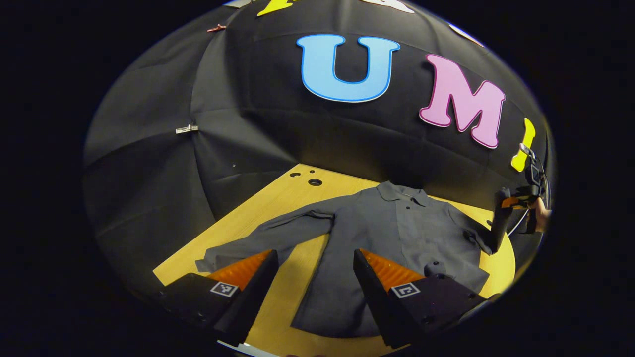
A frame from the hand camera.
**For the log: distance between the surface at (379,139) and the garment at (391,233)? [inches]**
13.8 inches

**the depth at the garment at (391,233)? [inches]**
14.0 inches

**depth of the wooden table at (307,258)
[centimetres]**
30.3 centimetres

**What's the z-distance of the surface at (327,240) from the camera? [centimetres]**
35.6 centimetres

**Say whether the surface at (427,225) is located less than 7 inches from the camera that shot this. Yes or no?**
No

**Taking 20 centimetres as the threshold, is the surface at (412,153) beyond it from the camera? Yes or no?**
Yes

